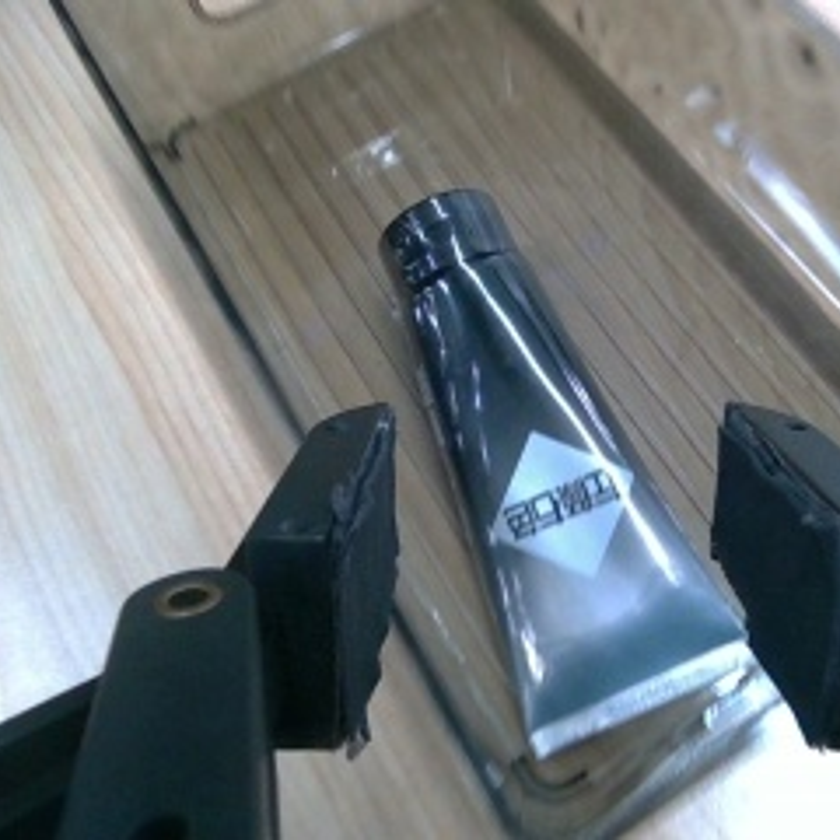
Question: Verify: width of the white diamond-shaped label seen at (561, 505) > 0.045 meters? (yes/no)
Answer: no

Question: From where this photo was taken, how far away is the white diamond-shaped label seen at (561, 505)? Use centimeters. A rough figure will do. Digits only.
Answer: 19

